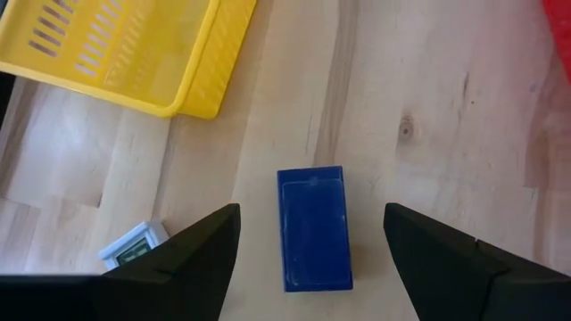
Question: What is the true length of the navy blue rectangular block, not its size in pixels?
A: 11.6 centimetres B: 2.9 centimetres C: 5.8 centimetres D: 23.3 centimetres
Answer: C

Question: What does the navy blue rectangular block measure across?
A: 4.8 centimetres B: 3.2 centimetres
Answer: B

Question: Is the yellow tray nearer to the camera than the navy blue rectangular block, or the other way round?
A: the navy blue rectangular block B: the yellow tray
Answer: A

